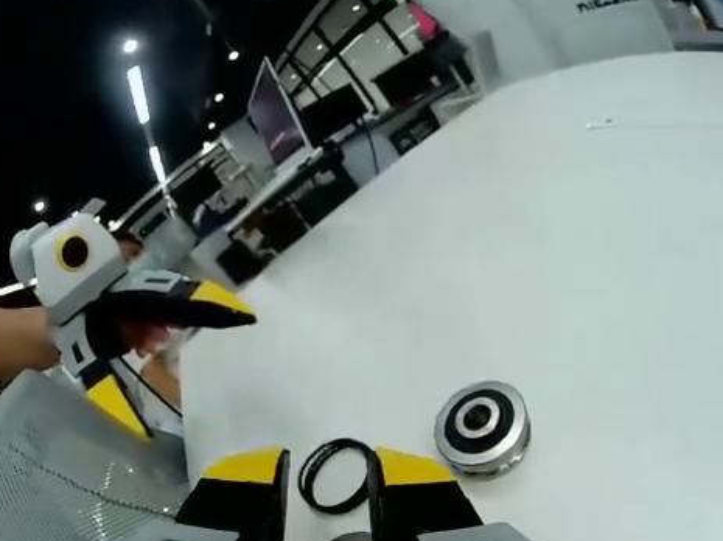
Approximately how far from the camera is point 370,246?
0.394 meters

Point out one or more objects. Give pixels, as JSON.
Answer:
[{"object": "ring", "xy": [339, 474]}]

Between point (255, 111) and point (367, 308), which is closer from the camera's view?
point (367, 308)

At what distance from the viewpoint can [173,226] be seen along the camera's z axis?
3.745m

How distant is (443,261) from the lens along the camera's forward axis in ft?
0.911

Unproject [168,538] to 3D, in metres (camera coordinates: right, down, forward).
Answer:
(-0.036, 0.053, 0.039)

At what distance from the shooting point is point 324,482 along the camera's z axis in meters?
0.155

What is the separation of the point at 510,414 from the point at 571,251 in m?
0.135

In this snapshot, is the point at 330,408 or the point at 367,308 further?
the point at 367,308

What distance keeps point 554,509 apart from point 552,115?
54.1 cm

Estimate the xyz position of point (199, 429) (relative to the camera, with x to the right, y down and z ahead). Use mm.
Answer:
(-153, 153, 261)

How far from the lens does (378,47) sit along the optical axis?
287.7 centimetres

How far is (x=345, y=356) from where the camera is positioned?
0.800 feet

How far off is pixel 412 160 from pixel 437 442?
1.965 ft

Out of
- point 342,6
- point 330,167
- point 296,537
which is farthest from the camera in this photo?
point 342,6

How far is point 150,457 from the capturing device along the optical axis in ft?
0.757

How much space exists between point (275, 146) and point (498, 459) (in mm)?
836

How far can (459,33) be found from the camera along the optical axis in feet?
5.160
